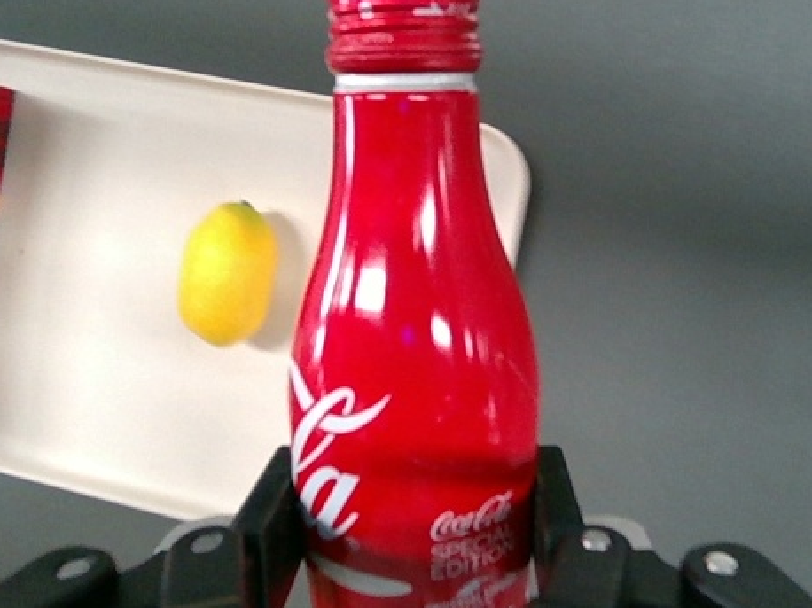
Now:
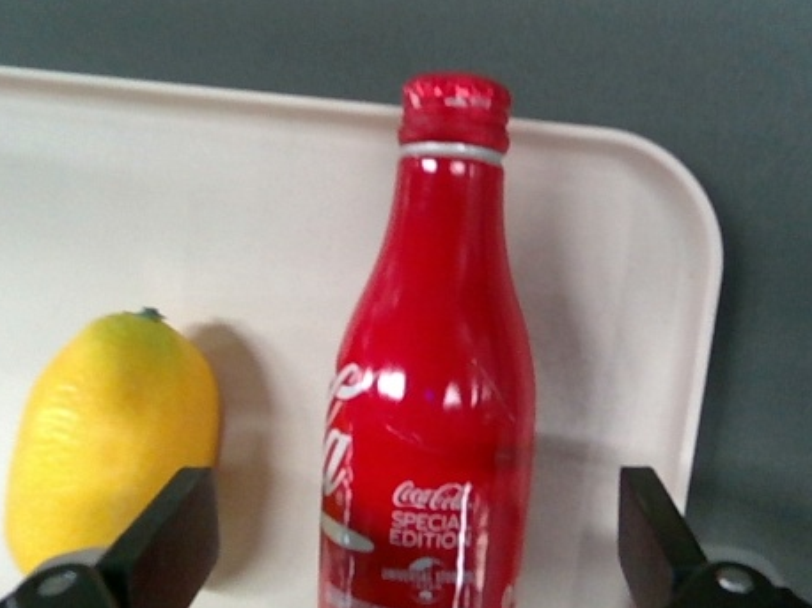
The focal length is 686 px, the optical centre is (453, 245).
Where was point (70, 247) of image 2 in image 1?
[178, 173]
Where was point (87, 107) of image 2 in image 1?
[188, 92]
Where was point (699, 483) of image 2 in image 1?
hidden
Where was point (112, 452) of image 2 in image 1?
[234, 272]
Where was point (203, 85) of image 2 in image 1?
[260, 86]
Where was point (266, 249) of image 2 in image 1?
[298, 179]
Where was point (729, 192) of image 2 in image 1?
[536, 161]
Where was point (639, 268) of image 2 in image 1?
[491, 197]
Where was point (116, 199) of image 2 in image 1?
[207, 147]
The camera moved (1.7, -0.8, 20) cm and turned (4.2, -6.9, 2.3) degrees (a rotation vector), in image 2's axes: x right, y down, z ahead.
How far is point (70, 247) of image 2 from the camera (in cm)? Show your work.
In image 1: (178, 173)
Lens distortion: small
Corrected for the turn = (178, 173) rotated by (-4.2, 6.9, -2.3) degrees = (269, 234)
Disparity in x = 269 - 70 = 199 px
Pixels from centre = 269 - 453 = -184 px
Depth = (focal length · move right - pixels from centre · move ahead) / disparity = (686 · 1.7 - (-184) · 20) / 199 = (1166.2 - (-3680)) / 199 = 4846.2 / 199 = 24.4 cm
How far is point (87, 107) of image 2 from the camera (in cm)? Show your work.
In image 1: (188, 92)
Lens distortion: small
Corrected for the turn = (188, 92) rotated by (-4.2, 6.9, -2.3) degrees = (277, 157)
Disparity in x = 277 - 87 = 190 px
Pixels from centre = 277 - 453 = -176 px
Depth = (focal length · move right - pixels from centre · move ahead) / disparity = (686 · 1.7 - (-176) · 20) / 190 = (1166.2 - (-3520)) / 190 = 4686.2 / 190 = 24.7 cm
